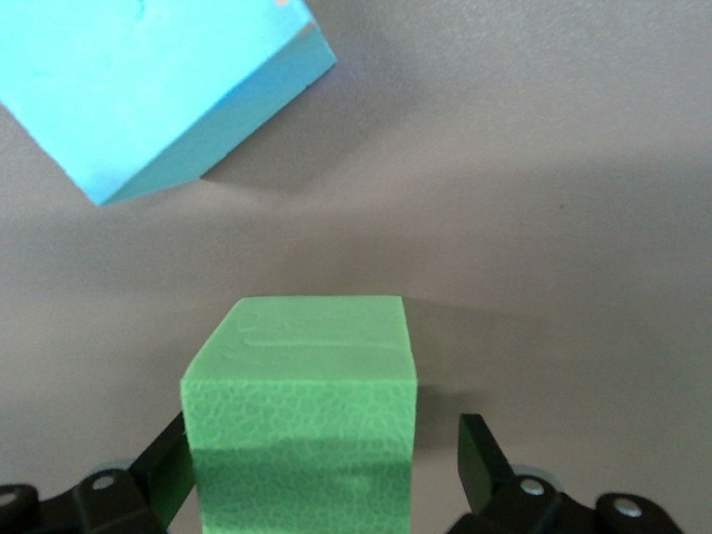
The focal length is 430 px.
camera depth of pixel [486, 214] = 0.148 m
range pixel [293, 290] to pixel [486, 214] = 0.074 m
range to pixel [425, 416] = 0.174 m
